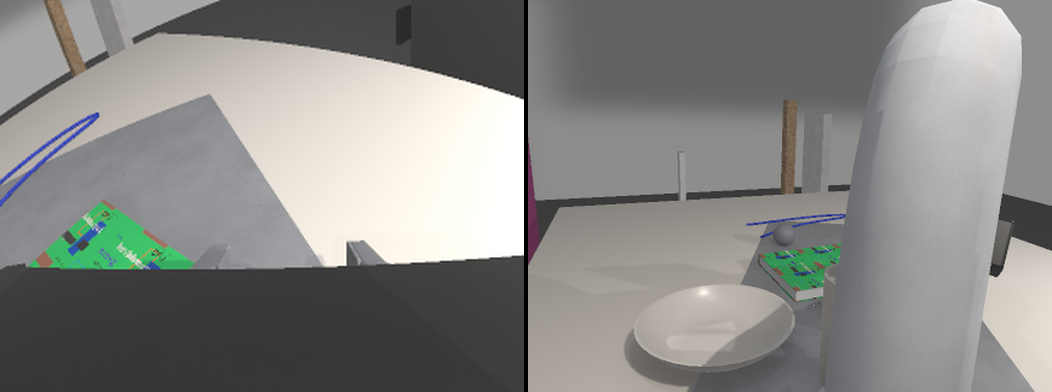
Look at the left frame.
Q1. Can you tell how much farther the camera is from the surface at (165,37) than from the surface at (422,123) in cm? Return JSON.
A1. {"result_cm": 39.1}

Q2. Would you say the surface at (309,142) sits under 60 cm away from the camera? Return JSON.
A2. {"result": true}

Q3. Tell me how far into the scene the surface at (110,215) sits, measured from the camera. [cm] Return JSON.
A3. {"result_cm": 26.9}

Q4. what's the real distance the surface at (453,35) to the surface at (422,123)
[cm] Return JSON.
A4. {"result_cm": 111.0}

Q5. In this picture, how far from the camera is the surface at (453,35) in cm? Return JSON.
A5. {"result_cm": 113.9}

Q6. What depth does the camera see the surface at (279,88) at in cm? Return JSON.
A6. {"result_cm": 41.3}

